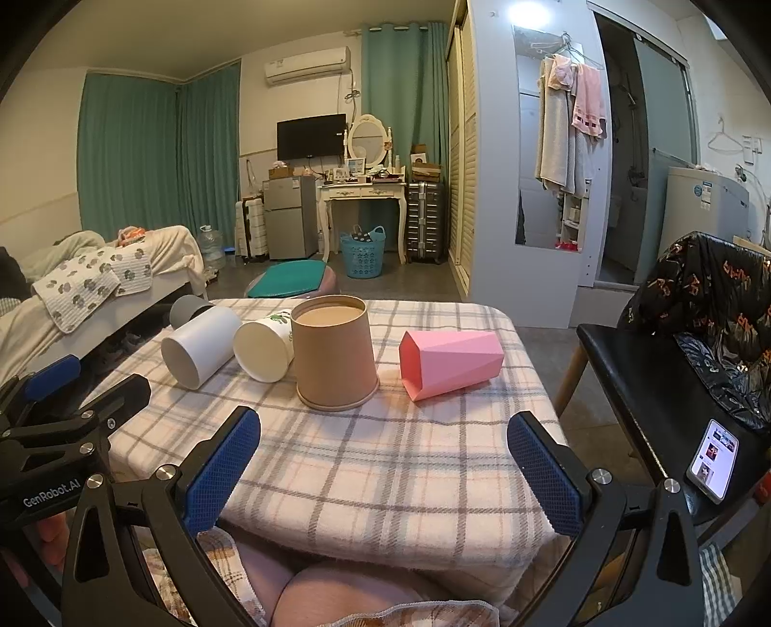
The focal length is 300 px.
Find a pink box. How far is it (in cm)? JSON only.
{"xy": [437, 362], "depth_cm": 26.2}
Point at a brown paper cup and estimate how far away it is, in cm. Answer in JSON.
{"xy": [336, 371], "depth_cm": 26.1}
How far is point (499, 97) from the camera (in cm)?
97.9
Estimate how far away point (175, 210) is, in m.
2.85
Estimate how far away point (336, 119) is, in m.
2.36
